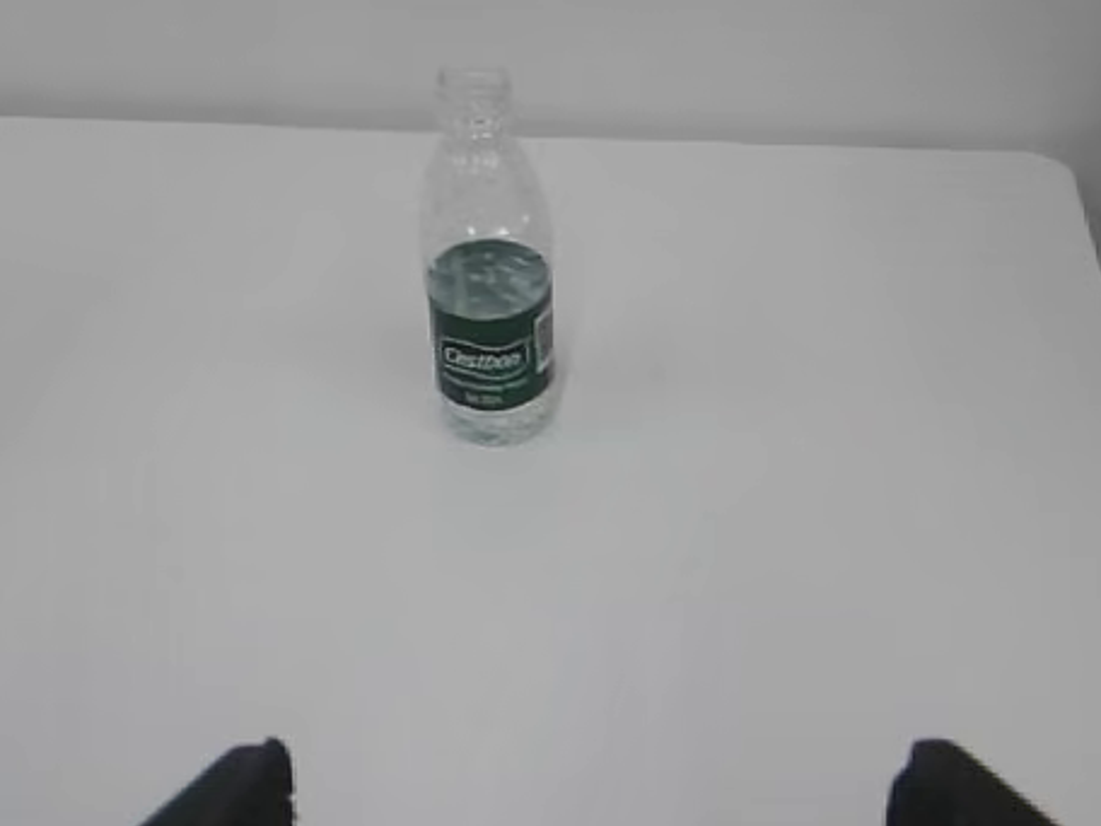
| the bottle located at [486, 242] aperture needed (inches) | 2.2 |
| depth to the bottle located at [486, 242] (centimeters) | 50.1 |
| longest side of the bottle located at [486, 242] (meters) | 0.169 |
